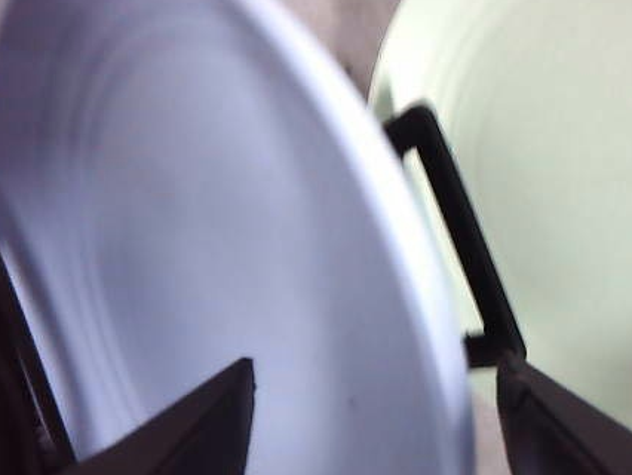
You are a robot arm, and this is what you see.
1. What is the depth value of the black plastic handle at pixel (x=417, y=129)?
~10.2in
